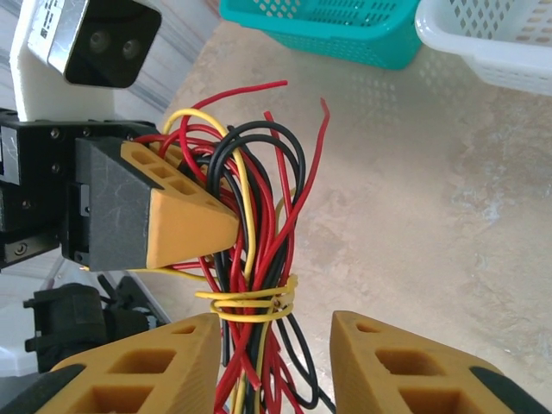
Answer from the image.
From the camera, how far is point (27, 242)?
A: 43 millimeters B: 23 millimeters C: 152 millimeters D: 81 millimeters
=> C
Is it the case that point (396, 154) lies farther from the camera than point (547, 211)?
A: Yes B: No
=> A
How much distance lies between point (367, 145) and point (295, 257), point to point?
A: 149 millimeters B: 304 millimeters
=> A
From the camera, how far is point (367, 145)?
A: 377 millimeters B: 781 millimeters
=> A
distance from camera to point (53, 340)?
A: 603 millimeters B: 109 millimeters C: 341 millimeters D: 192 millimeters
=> C
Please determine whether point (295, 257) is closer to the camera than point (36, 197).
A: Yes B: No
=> B
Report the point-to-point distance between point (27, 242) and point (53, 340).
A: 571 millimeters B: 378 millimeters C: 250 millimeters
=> C
